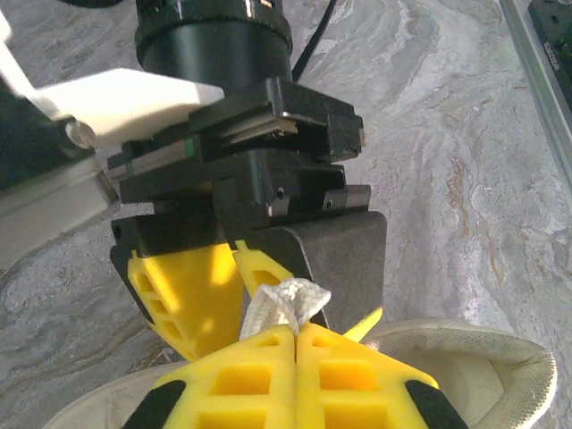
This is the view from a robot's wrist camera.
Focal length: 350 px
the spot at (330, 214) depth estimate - 114 mm
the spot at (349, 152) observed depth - 116 mm
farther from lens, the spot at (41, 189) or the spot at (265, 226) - the spot at (265, 226)
